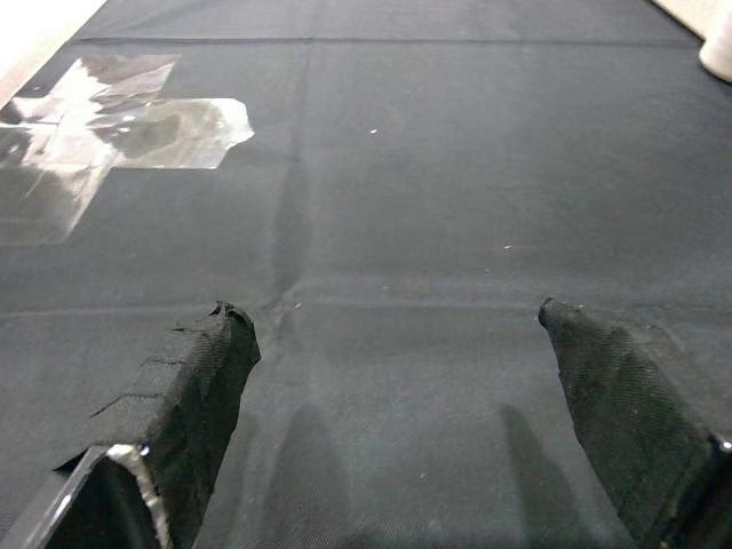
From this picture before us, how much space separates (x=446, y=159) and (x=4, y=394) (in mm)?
189

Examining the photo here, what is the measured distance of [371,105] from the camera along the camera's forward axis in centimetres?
24.7

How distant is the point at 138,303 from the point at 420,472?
0.113 m

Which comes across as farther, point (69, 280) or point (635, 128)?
point (635, 128)

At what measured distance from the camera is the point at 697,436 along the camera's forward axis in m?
0.061

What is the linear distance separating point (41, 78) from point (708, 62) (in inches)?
15.33

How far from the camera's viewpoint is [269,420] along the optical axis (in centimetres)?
13.5

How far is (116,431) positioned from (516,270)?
146 mm

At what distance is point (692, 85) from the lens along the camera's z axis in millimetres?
255

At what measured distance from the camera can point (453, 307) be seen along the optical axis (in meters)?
0.165

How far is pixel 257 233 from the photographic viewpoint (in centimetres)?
18.8

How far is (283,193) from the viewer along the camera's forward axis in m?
0.204

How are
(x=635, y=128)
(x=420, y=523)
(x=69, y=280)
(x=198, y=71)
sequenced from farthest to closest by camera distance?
(x=198, y=71) > (x=635, y=128) > (x=69, y=280) > (x=420, y=523)

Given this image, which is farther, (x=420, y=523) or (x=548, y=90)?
(x=548, y=90)

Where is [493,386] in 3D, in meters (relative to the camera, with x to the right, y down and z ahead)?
(0.038, 0.034, 0.143)

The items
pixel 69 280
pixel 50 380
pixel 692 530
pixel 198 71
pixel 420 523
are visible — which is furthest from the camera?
pixel 198 71

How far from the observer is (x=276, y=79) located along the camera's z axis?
0.895ft

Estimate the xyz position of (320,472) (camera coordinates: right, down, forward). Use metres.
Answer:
(-0.013, 0.053, 0.125)

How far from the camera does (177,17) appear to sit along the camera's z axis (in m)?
0.334

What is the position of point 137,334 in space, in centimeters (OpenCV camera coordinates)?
(-7.9, 2.0, 15.8)

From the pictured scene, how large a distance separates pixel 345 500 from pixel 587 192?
6.28 inches

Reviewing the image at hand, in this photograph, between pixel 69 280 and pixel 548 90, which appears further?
pixel 548 90

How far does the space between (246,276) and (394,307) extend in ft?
0.184
